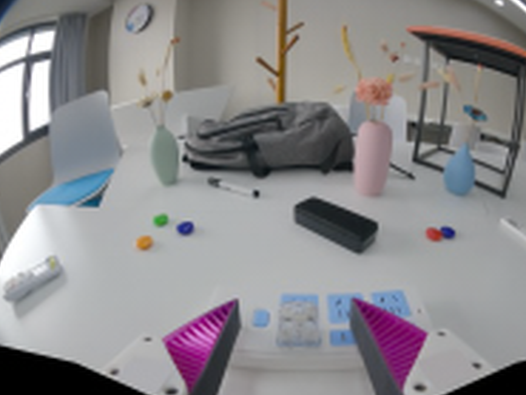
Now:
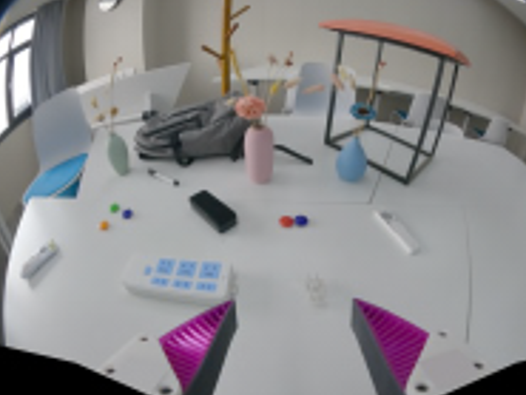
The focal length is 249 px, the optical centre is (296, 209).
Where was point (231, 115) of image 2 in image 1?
[321, 117]
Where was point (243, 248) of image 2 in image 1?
[399, 270]
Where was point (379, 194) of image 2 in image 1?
[490, 206]
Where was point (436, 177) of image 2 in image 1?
[517, 192]
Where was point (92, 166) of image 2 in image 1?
[123, 172]
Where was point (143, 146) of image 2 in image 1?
[199, 151]
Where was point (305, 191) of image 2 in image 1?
[427, 204]
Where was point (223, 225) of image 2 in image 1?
[365, 240]
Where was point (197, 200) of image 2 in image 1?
[309, 209]
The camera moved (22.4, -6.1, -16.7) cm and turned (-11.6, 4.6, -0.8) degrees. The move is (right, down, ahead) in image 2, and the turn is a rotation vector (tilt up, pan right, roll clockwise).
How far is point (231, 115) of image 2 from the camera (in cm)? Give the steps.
Match in image 1: (321, 117)
Lens distortion: too large to triangulate
Depth by eye ~ 73.4 cm
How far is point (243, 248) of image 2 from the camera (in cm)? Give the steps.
Match in image 1: (399, 270)
Lens distortion: too large to triangulate
Depth by eye ~ 50.2 cm
